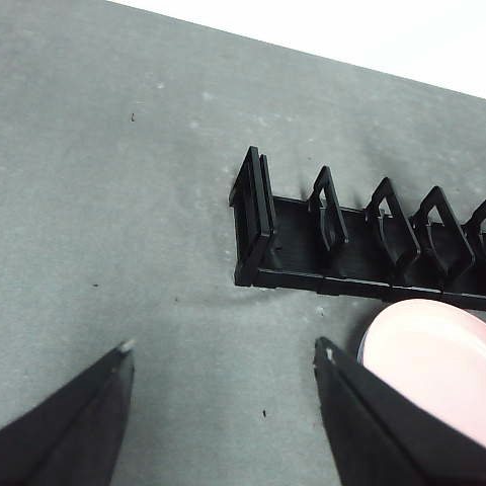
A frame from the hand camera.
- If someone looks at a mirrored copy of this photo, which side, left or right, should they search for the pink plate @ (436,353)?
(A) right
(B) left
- B
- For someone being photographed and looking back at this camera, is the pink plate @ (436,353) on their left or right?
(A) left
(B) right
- A
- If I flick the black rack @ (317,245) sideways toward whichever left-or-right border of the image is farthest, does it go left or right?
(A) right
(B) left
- B
